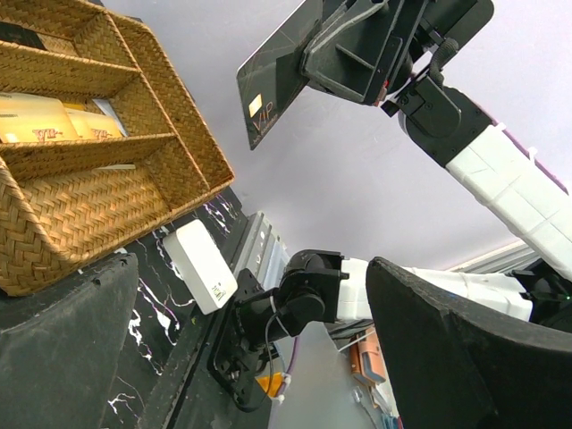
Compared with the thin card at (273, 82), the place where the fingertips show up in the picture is lower.
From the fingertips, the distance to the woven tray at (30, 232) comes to 163 millimeters.
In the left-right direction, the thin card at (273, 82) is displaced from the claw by 11 millimeters to the right.
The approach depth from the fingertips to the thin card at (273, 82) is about 109 millimeters.
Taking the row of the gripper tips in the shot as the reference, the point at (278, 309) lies below it.
